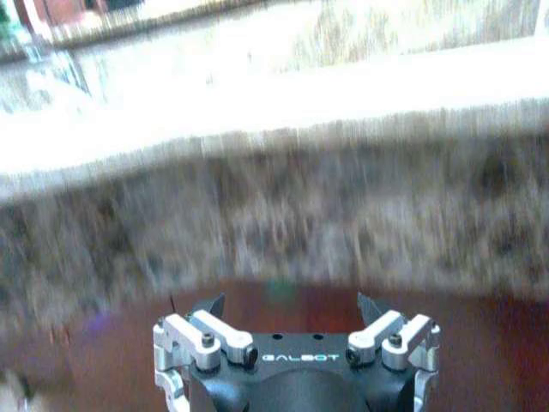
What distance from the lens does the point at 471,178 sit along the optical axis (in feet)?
1.147

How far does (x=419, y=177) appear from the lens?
0.370m

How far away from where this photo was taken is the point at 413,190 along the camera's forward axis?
378 millimetres

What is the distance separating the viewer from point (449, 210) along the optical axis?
370mm

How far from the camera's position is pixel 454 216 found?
370mm

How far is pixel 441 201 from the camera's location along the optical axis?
371 mm

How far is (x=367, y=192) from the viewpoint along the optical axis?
15.62 inches
